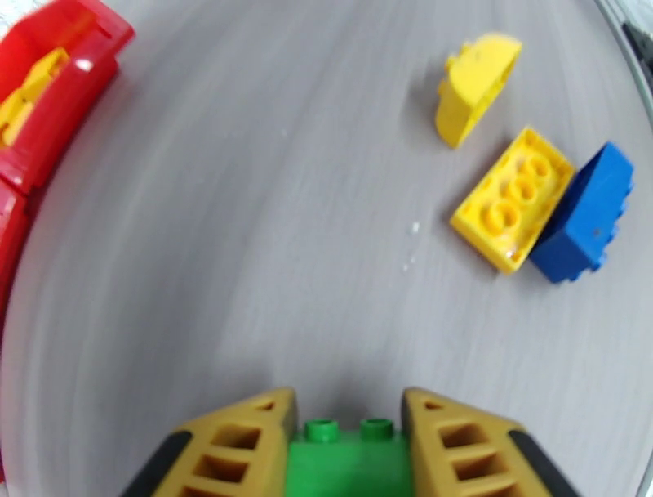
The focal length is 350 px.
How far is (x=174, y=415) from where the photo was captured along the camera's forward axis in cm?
10.8

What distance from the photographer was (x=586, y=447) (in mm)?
98

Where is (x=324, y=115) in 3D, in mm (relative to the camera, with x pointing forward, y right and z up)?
(151, -8, 57)

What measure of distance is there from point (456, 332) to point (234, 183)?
0.11 m

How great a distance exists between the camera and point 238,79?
161 millimetres

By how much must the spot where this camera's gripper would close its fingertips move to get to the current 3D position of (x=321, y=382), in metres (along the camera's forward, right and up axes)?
(0.024, -0.010, -0.003)

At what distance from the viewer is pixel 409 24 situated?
17.7 cm

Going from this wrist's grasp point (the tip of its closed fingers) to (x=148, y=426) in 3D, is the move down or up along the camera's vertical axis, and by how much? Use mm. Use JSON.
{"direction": "down", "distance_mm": 29}

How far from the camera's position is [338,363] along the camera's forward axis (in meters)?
0.12

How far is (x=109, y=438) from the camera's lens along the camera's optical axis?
0.10m

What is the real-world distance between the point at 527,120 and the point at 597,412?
0.495ft

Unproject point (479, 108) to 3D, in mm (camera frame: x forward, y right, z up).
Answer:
(143, 65, 61)

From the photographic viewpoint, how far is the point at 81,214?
137 millimetres

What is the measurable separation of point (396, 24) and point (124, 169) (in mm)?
177

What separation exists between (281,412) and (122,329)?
0.09 meters

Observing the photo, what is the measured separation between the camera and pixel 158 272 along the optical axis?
12.7cm

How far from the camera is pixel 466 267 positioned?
0.417ft

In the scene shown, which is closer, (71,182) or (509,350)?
(509,350)

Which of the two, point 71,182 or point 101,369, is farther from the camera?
point 71,182

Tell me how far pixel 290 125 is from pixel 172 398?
12.9 centimetres

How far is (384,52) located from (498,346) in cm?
15.6

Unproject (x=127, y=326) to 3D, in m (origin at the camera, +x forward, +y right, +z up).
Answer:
(0.119, -0.092, -0.037)

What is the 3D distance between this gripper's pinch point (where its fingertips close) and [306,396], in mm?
28

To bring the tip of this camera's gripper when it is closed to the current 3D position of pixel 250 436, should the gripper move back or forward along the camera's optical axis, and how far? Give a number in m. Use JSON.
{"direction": "back", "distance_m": 0.026}

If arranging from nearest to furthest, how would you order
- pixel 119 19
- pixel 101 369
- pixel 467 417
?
pixel 467 417 → pixel 101 369 → pixel 119 19

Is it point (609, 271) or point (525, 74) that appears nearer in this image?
point (609, 271)

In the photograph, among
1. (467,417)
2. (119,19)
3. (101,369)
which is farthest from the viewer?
(119,19)
